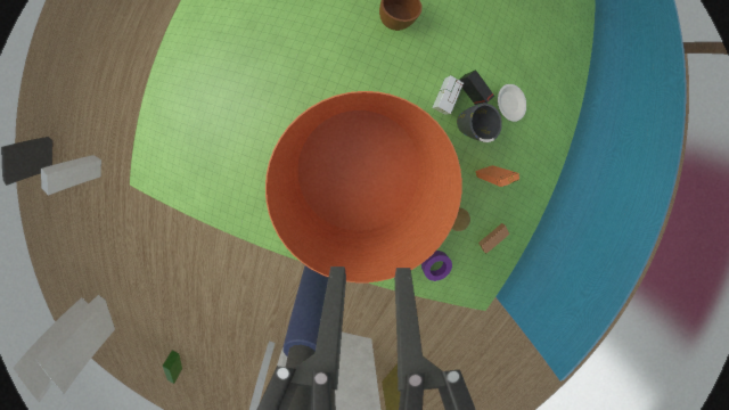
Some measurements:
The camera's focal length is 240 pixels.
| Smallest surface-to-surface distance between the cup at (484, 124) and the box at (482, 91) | 8 mm |
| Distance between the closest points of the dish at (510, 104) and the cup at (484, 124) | 41 mm |
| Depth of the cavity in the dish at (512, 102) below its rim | 9 mm |
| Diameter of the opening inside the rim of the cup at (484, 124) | 49 mm |
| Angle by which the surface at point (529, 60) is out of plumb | 90 degrees |
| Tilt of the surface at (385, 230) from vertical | 3 degrees |
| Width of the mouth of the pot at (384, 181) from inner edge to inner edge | 198 mm |
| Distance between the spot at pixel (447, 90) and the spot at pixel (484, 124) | 83 mm |
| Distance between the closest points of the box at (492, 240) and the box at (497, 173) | 106 mm |
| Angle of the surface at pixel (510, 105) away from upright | 89 degrees |
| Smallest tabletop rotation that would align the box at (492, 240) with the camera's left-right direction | 38 degrees |
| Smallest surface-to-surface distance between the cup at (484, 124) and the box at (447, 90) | 17 mm |
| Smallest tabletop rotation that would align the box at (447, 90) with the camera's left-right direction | 67 degrees |
